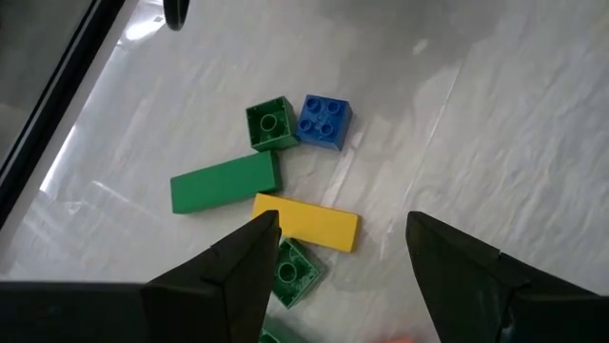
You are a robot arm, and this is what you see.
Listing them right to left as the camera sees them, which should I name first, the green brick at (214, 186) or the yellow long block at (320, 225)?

the yellow long block

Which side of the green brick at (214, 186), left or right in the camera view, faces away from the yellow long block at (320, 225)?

left

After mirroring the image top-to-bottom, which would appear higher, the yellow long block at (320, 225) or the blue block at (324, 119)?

the yellow long block

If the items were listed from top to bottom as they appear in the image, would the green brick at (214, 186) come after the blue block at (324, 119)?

yes

